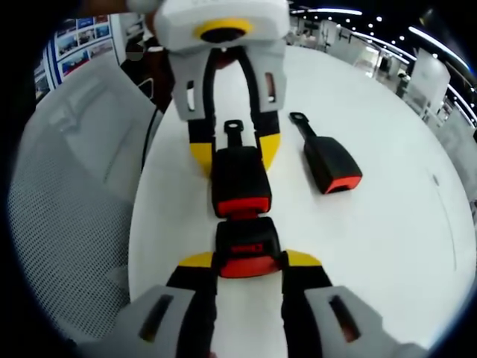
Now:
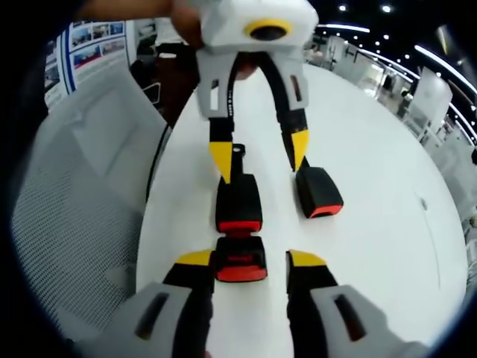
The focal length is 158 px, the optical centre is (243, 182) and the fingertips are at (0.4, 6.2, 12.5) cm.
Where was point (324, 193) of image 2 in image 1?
[340, 164]
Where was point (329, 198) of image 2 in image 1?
[346, 169]
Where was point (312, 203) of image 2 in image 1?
[328, 174]
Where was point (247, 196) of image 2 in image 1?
[250, 170]
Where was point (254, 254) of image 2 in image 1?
[264, 241]
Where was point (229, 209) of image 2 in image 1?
[229, 189]
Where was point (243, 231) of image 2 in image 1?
[249, 212]
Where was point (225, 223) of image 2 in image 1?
[226, 203]
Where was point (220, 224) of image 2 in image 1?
[220, 206]
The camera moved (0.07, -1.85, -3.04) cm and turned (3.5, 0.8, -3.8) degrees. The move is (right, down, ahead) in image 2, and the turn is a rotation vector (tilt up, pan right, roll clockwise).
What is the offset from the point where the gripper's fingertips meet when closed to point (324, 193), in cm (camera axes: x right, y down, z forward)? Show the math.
Match in image 1: (340, 164)
Lens distortion: too large to triangulate
Depth ≈ 17.8 cm
Right of the camera ≈ 10.1 cm
Down from the camera ≈ 1.4 cm
From the fingertips = (right, down, depth) - fingertips = (10.1, 1.4, 17.8) - (0.4, 6.2, 12.5) = (9.7, -4.8, 5.3) cm
Between the fingers? no
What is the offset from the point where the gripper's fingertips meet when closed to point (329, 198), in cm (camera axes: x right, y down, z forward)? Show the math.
Match in image 1: (346, 169)
Lens distortion: too large to triangulate
Depth ≈ 17.3 cm
Right of the camera ≈ 10.6 cm
Down from the camera ≈ 2.0 cm
From the fingertips = (right, down, depth) - fingertips = (10.6, 2.0, 17.3) - (0.4, 6.2, 12.5) = (10.2, -4.2, 4.8) cm
Between the fingers? no
